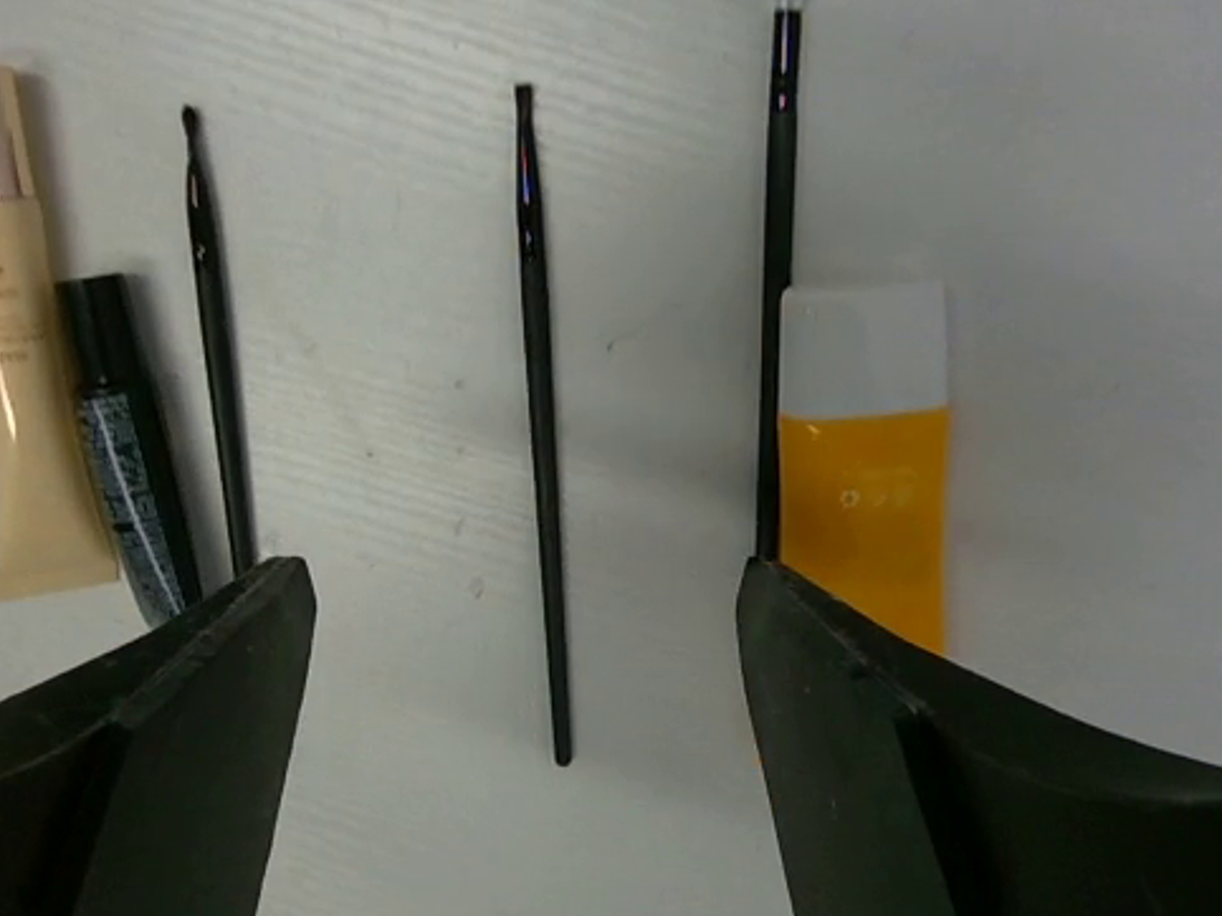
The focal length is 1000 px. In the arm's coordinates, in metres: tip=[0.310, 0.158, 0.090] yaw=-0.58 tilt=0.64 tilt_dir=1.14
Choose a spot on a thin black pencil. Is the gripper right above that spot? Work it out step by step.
Thin black pencil: at (535, 340)
Where the gripper would land: (565, 443)
Gap right in the image ≈ -0.007 m
Gap up in the image ≈ 0.024 m
Image right, in the arm's axes = (cos(yaw), sin(yaw)) = (cos(-0.58), sin(-0.58)) = (0.836, -0.548)
Image up, in the arm's axes = (-sin(yaw), cos(yaw)) = (0.548, 0.836)
Move = gap right × image right + gap up × image up = -0.007 × (0.836, -0.548) + 0.024 × (0.548, 0.836) = (0.007, 0.024) m
Target = tip + move = (0.310, 0.158) + (0.007, 0.024) = (0.317, 0.182) m
Length of the move = √(0.007² + 0.024²) = 0.025 m
Lined up (within 0.02 m)? 0.025 ≥ 0.02, so no
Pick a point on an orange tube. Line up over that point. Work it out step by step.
Orange tube: at (864, 502)
Where the gripper would land: (565, 443)
Gap right in the image ≈ 0.064 m
Gap up in the image ≈ -0.007 m
Image right, in the arm's axes = (cos(yaw), sin(yaw)) = (cos(-0.58), sin(-0.58)) = (0.836, -0.548)
Image up, in the arm's axes = (-sin(yaw), cos(yaw)) = (0.548, 0.836)
Move = gap right × image right + gap up × image up = 0.064 × (0.836, -0.548) + (-0.007) × (0.548, 0.836) = (0.050, -0.041) m
Target = tip + move = (0.310, 0.158) + (0.050, -0.041) = (0.360, 0.117) m
Length of the move = √(0.050² + (-0.041)²) = 0.065 m
Lined up before the move (within 0.02 m)? 0.065 ≥ 0.02, so no
